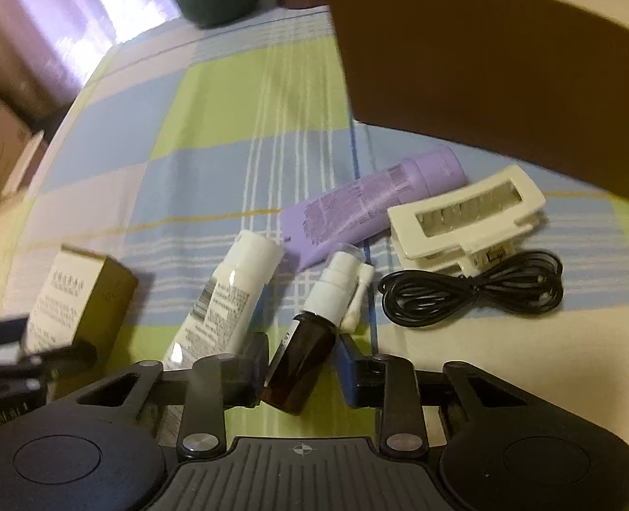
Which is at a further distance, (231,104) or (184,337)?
(231,104)

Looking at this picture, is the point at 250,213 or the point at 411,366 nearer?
the point at 411,366

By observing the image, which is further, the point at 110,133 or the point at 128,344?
the point at 110,133

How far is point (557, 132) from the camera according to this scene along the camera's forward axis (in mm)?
160

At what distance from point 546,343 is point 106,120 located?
0.450 metres

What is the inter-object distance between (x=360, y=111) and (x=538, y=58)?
12.9 cm

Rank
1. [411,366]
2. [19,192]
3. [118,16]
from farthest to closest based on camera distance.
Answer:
[118,16] → [19,192] → [411,366]

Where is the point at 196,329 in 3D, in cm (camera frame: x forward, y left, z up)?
(17.9, 6.4, -4.0)

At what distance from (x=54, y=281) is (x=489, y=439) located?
9.61 inches

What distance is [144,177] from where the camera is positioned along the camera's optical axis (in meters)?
0.263

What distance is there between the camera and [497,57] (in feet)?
0.460

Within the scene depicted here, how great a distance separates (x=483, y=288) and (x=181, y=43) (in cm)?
45.1

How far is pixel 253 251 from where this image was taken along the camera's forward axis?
17.9 centimetres

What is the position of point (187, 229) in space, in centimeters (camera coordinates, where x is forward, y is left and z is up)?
(22.7, 8.7, 1.8)

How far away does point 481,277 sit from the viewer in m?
0.158

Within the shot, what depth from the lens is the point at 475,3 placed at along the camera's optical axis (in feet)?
0.389

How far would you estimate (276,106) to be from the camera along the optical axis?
26.8 centimetres

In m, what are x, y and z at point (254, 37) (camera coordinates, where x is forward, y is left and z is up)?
(0.337, 0.066, 0.248)

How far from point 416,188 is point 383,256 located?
4.2 cm

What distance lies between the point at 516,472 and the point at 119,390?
0.090 m

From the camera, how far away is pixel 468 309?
0.545 feet

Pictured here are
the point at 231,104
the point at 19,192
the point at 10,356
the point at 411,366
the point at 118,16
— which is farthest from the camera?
the point at 118,16

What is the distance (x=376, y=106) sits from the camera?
0.709ft
